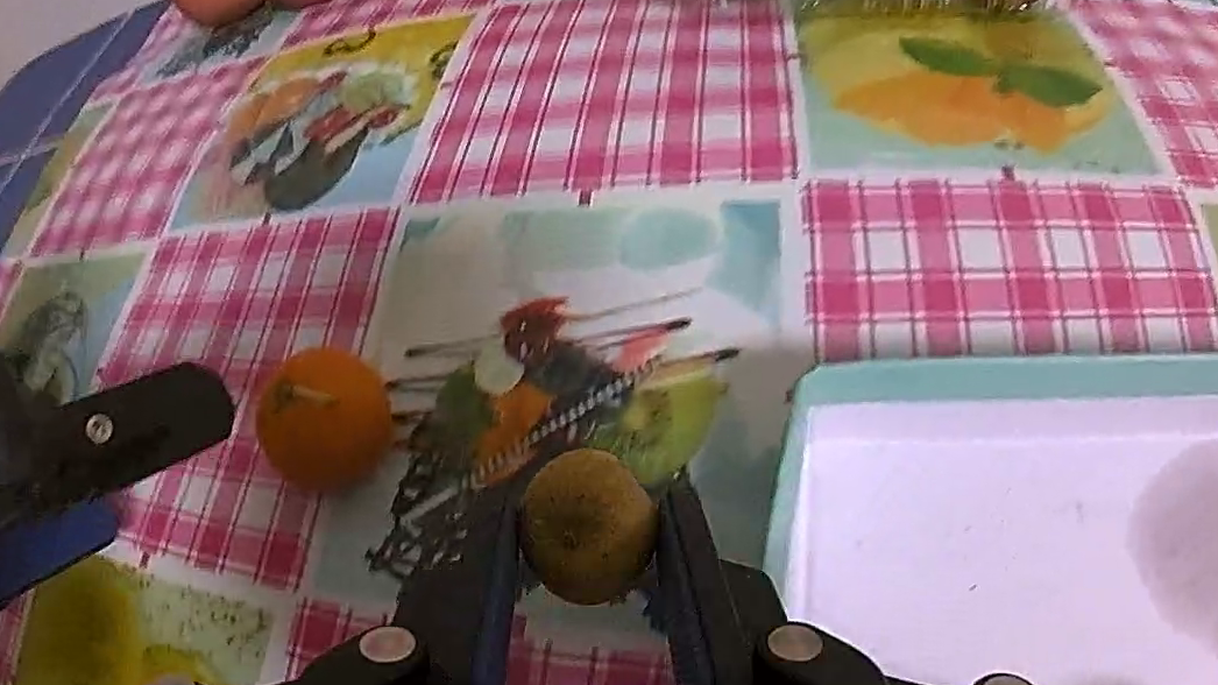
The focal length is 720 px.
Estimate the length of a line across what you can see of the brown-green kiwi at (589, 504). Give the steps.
True span ≈ 2.8 cm
Endpoints: (589, 447), (589, 606)
Span in the image = 606 − 447 = 159 px
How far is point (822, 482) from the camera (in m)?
0.148
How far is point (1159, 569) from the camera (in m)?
0.114
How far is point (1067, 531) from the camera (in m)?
0.126
